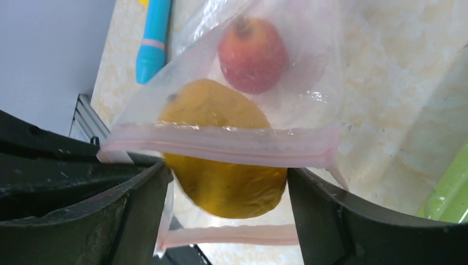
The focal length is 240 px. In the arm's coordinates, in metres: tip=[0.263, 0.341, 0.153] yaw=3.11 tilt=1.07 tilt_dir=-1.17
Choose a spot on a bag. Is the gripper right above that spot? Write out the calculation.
Bag: pixel (236, 110)
Going straight down, the gripper lands at: (227, 167)
Offset right in the picture ≈ 0.017 m
Offset up in the picture ≈ 0.033 m
Picture right, in the arm's axes = (cos(yaw), sin(yaw)) = (cos(3.11), sin(3.11)) = (-1.000, 0.032)
Picture up, in the arm's axes = (-sin(yaw), cos(yaw)) = (-0.032, -1.000)
Move = offset right · picture right + offset up · picture up = 0.017 · (-1.000, 0.032) + 0.033 · (-0.032, -1.000) = (-0.018, -0.032) m
Goal = tip + move = (0.263, 0.341) + (-0.018, -0.032) = (0.245, 0.309) m
Length of the move = √((-0.018)² + (-0.032)²) = 0.037 m
Lined up (within 0.02 m)? 0.037 ≥ 0.02, so no
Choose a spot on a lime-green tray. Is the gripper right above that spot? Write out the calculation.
Lime-green tray: pixel (444, 208)
Going straight down, the gripper lands at: (227, 167)
Offset right in the picture ≈ 0.107 m
Offset up in the picture ≈ -0.021 m
Picture right, in the arm's axes = (cos(yaw), sin(yaw)) = (cos(3.11), sin(3.11)) = (-1.000, 0.032)
Picture up, in the arm's axes = (-sin(yaw), cos(yaw)) = (-0.032, -1.000)
Move = offset right · picture right + offset up · picture up = 0.107 · (-1.000, 0.032) + (-0.021) · (-0.032, -1.000) = (-0.106, 0.024) m
Goal = tip + move = (0.263, 0.341) + (-0.106, 0.024) = (0.157, 0.365) m
Length of the move = √((-0.106)² + 0.024²) = 0.109 m
Lined up (within 0.02 m)? 0.109 ≥ 0.02, so no
